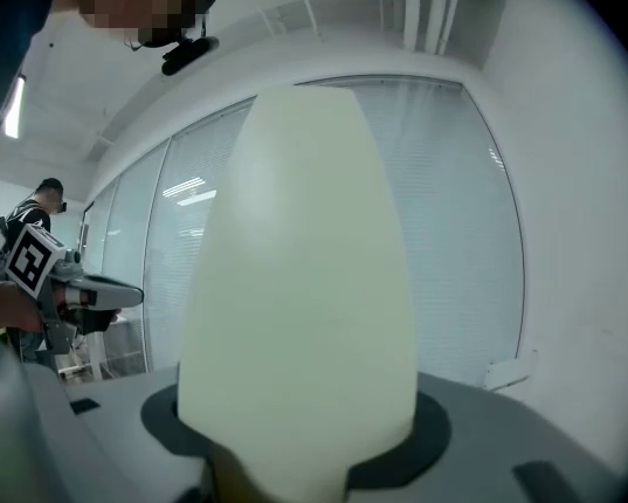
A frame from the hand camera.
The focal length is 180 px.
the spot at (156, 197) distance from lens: 101.8 centimeters.
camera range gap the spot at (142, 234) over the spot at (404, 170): 25.3 centimeters.
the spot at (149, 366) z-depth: 74.9 centimeters.
